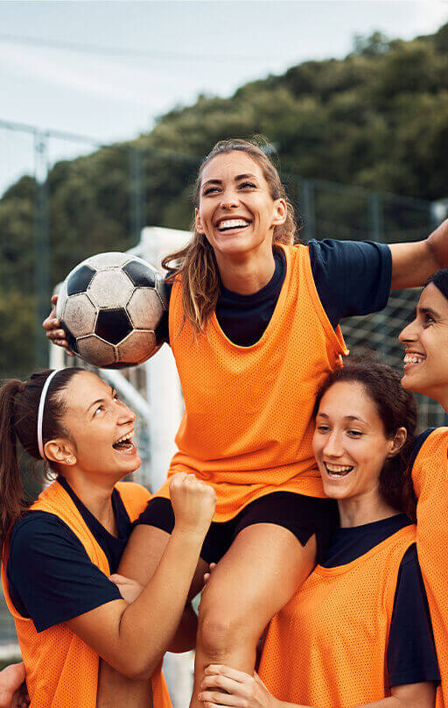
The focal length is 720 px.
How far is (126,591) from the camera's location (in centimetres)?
205

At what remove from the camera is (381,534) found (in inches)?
80.7

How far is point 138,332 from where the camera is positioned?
2.37 meters

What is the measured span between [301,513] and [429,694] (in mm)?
586

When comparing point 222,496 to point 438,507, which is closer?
point 438,507

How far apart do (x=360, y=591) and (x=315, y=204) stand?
48.2 feet

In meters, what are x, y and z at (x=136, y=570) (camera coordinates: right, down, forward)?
(-0.26, 0.65, 2.15)

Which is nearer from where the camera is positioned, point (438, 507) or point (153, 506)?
point (438, 507)

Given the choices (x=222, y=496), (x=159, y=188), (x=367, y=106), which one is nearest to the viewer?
(x=222, y=496)

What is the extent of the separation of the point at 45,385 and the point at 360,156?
19.4 metres

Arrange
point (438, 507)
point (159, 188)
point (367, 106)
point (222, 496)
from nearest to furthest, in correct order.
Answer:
point (438, 507), point (222, 496), point (159, 188), point (367, 106)

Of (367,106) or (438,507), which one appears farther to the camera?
(367,106)

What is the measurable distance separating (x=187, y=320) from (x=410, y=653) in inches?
46.7

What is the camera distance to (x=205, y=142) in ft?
70.1

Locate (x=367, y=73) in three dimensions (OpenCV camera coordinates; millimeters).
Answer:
(4466, -8702, 22234)

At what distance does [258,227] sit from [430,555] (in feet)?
3.72

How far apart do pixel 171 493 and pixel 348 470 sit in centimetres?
54

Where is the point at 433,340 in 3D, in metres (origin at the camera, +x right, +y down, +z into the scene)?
(0.59, -0.04, 2.03)

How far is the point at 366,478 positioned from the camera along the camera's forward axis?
2123mm

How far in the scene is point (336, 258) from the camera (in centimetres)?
233

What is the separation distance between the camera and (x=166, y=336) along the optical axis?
8.17 feet

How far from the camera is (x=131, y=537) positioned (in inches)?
89.6

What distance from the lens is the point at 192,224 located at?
8.61 feet
